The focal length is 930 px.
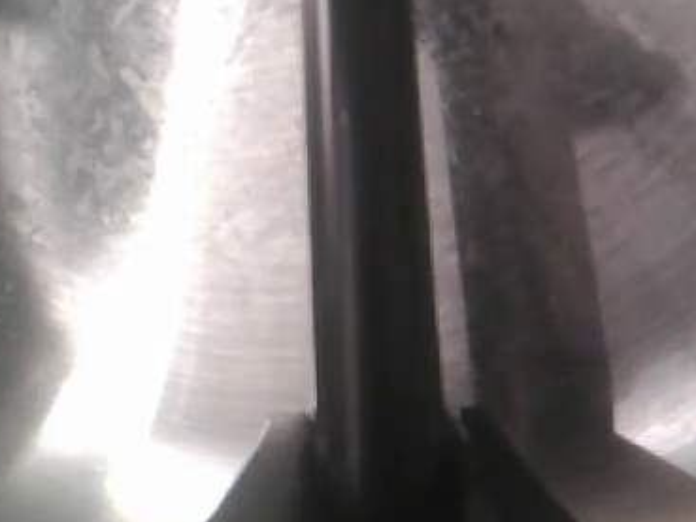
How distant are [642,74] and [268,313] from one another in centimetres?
6.6

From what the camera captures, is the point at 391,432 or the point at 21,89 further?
the point at 21,89

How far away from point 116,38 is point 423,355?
76 millimetres

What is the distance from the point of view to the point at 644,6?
0.13m

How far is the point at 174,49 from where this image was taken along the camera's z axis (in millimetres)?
145

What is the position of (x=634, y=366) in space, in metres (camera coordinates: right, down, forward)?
(0.042, 0.015, 0.134)

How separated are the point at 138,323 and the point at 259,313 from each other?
2.2 centimetres

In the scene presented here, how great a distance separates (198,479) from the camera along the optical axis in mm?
158

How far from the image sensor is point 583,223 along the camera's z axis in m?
0.13

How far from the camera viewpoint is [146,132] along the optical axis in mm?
149

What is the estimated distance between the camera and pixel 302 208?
0.14 metres

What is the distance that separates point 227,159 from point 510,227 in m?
0.04

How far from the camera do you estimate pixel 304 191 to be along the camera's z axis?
14.3cm

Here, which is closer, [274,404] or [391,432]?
[391,432]

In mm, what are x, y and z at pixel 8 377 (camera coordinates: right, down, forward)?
(-60, 21, 165)

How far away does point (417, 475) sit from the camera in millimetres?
104

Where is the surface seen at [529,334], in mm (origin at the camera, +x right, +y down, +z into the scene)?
(27, 11, 138)

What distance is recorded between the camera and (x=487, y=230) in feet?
0.45

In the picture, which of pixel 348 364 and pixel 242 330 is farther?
pixel 242 330
